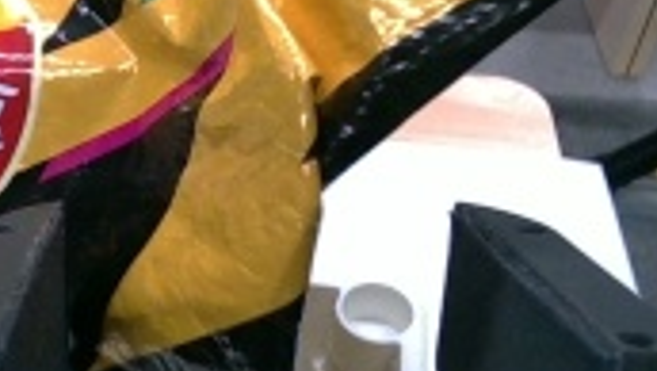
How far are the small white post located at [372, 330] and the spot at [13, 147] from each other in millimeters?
107 mm.
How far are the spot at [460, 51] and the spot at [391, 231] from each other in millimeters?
221 mm.
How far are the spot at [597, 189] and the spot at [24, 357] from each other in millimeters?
308 mm.
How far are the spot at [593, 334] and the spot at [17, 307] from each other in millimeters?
50 mm.
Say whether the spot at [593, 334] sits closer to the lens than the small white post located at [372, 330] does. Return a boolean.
True
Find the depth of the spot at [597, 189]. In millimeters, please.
349 mm.
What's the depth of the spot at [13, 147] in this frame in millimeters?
95 mm.
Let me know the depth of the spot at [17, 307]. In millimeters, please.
70 mm.
